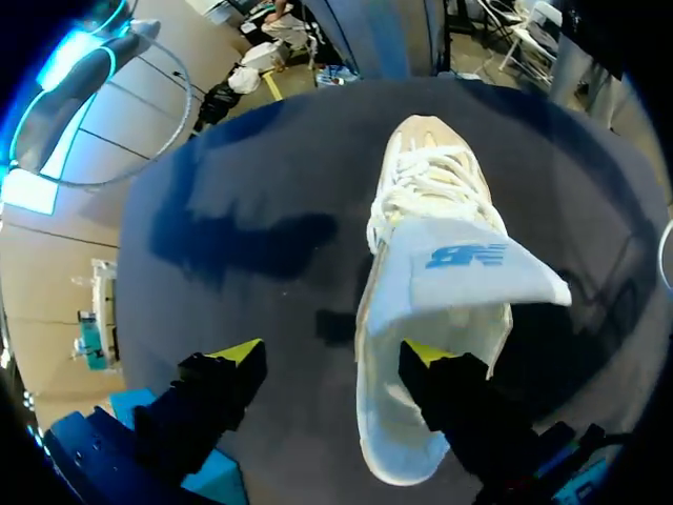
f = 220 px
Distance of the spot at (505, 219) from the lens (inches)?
The depth is 6.8in.
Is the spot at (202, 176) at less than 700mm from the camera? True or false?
True
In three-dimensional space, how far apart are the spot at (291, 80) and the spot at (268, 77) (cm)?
Straight line: 35.7cm.
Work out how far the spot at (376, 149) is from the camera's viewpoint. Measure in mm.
228mm from the camera.
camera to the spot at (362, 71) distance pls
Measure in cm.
Around 49.3cm.
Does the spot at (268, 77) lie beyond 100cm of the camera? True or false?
True
